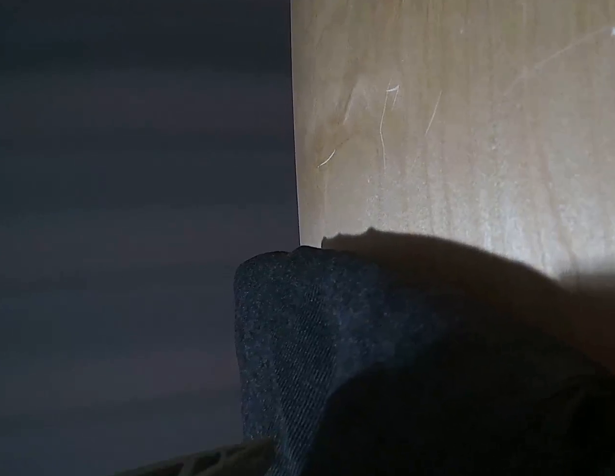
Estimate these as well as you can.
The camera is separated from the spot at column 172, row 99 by 836 millimeters.
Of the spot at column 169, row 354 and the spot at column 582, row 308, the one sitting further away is the spot at column 169, row 354.
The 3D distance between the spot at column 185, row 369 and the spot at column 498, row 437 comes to 825 millimeters.
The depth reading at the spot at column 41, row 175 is 788 millimeters.
